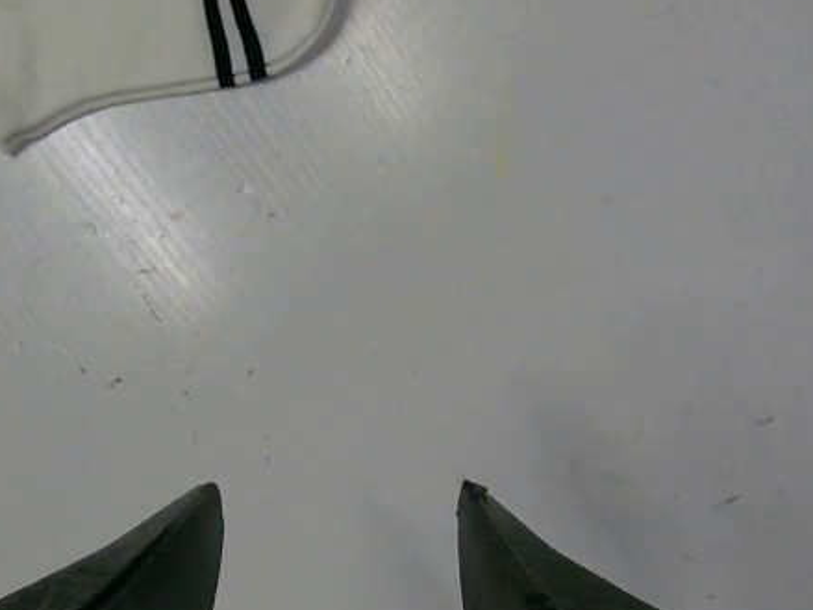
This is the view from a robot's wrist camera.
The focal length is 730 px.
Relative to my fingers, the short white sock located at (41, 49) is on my left.
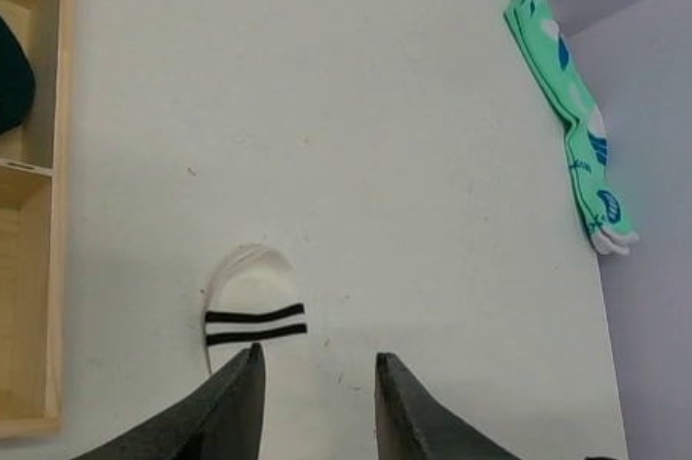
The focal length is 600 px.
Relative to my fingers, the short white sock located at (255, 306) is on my left.
